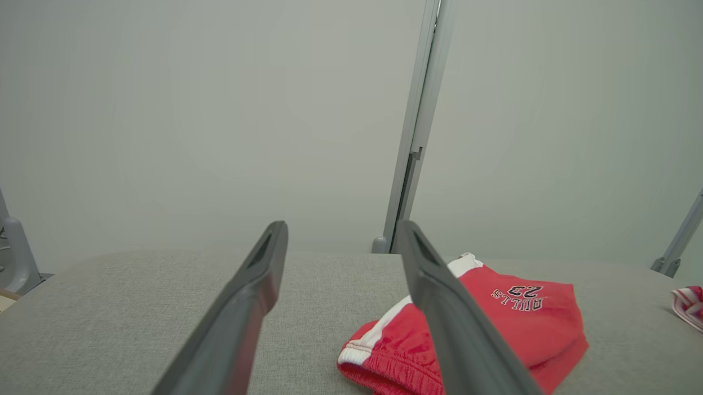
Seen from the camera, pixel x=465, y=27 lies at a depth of 631 millimetres.
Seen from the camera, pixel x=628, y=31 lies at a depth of 663 millimetres.
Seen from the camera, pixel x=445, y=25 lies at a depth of 627 millimetres.
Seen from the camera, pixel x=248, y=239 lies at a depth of 749 millimetres.
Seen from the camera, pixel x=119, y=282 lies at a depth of 324 millimetres.
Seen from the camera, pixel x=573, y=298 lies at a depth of 292 millimetres.
